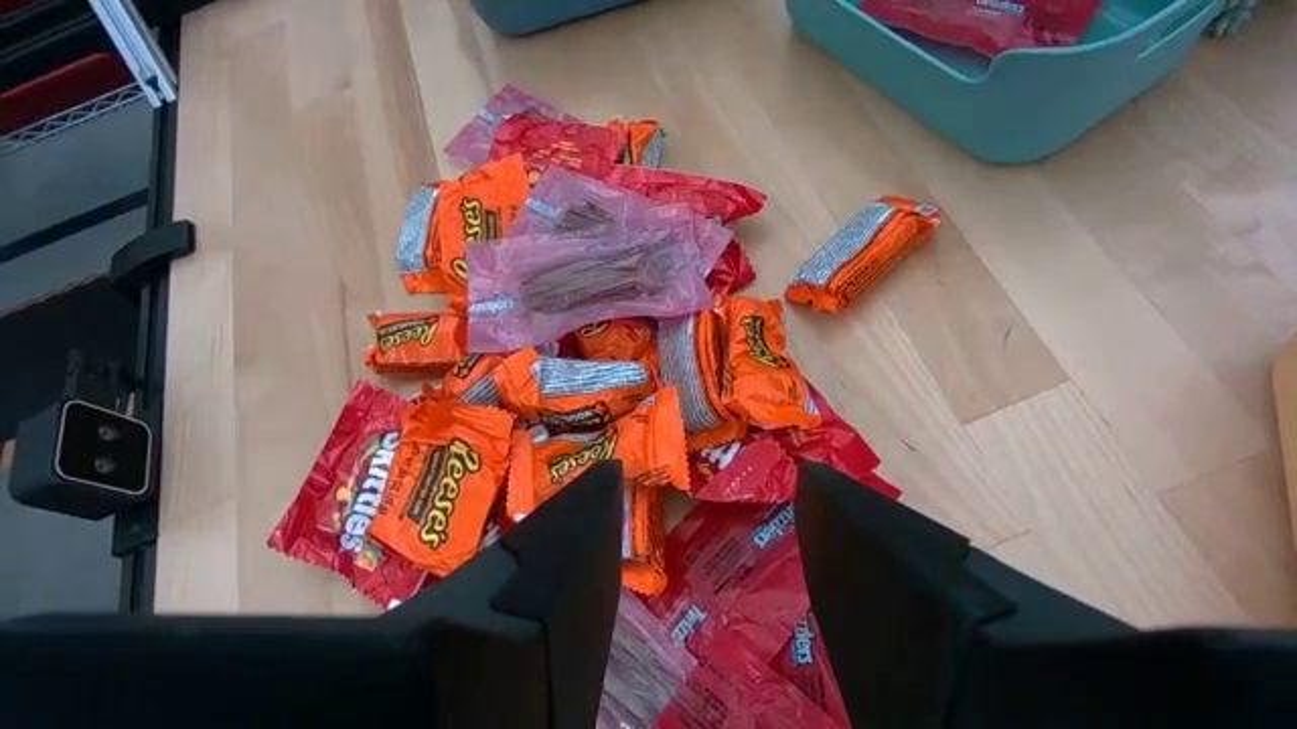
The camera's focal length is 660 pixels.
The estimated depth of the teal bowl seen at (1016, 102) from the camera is 27.1 cm.
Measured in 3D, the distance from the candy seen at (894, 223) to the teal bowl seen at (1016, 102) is 6.7 cm.
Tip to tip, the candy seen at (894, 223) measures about 6.8 cm.
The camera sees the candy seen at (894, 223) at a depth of 29.1 cm.
